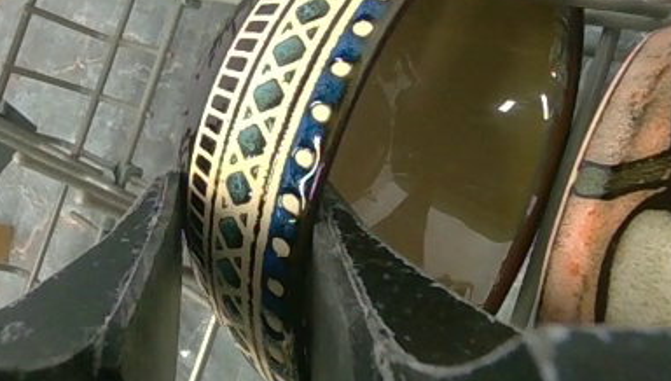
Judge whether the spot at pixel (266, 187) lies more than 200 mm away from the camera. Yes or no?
no
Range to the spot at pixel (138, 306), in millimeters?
84 mm
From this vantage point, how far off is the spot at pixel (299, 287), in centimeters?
12.2 cm
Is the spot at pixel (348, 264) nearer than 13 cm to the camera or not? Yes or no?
yes
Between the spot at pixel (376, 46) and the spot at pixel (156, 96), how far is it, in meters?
0.303 m
